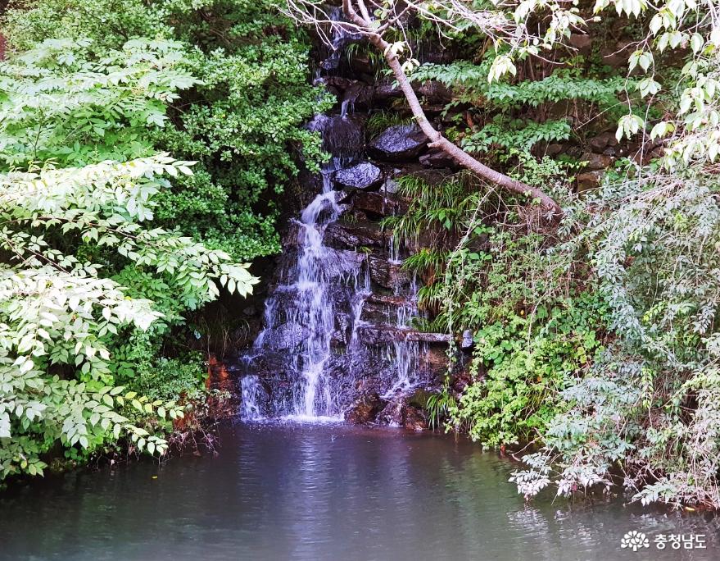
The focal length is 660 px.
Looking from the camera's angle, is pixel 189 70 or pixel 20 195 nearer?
pixel 20 195

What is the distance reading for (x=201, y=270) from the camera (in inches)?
216

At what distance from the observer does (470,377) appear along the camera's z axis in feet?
27.2

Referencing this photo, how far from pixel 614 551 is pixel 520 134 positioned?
5235 mm

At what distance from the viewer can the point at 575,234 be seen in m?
7.64

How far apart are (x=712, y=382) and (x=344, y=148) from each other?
715 centimetres

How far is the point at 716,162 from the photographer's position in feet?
19.3

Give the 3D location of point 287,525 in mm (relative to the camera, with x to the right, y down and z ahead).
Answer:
(-611, 2072, 5566)

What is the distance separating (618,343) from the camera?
617 cm

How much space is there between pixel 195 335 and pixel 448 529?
15.2ft

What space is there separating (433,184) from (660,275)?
4.46 m

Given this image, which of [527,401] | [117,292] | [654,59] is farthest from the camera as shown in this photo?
[654,59]

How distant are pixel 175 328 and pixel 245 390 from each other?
1.27 m

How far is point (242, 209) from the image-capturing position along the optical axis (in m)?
8.60

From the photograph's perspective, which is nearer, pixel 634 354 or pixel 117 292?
pixel 117 292

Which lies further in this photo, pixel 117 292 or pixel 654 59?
pixel 654 59

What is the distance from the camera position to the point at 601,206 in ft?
21.7

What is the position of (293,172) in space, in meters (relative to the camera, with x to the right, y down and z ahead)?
(-0.90, -1.46, 8.91)

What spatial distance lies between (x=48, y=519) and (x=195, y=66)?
5045 millimetres

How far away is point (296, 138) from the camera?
8.55 metres

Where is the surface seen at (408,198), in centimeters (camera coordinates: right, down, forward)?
(73, -123, 989)

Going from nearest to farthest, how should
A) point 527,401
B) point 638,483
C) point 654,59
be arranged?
point 638,483
point 527,401
point 654,59

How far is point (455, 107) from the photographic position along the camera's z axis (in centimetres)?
1023
